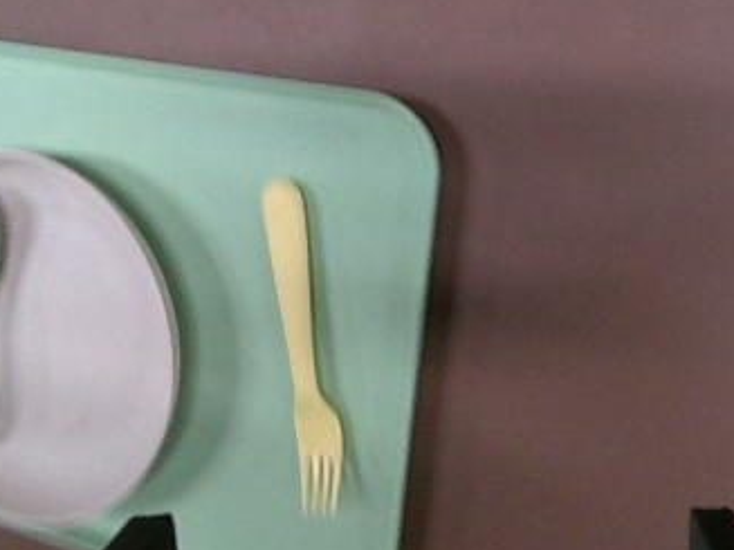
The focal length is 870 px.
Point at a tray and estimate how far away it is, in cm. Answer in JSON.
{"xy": [180, 142], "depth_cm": 42.9}
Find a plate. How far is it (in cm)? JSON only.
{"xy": [75, 337], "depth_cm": 46.0}
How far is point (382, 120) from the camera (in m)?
0.394
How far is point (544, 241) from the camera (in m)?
0.379
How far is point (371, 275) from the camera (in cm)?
40.5
